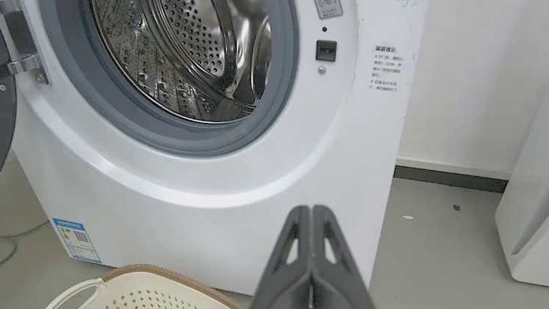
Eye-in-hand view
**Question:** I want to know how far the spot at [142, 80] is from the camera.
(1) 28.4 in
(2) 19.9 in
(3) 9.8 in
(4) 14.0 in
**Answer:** 1

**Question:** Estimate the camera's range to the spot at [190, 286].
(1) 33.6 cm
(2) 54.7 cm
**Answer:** 2

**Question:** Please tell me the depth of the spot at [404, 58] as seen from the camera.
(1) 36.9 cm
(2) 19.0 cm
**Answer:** 1

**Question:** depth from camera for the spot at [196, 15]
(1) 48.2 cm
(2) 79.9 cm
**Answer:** 2

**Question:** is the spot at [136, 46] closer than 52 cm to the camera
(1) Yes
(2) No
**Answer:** 2

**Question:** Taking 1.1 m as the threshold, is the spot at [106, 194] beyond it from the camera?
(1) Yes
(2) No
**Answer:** 2

